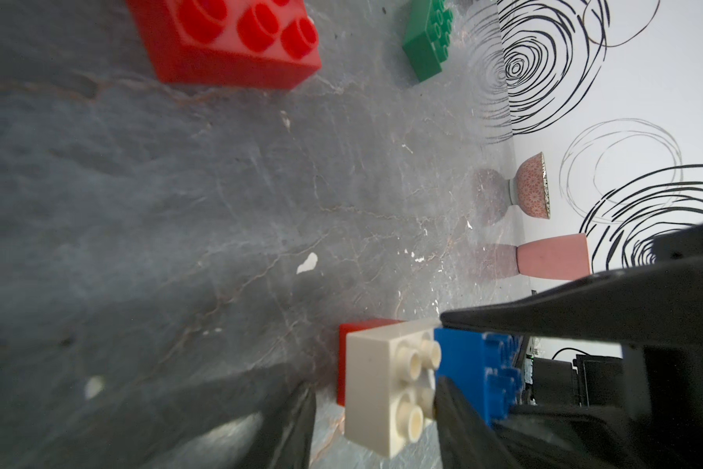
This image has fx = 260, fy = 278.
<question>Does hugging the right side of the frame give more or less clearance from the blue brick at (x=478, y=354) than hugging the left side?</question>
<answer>Less.</answer>
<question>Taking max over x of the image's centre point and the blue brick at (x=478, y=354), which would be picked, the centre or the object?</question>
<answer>The object.</answer>
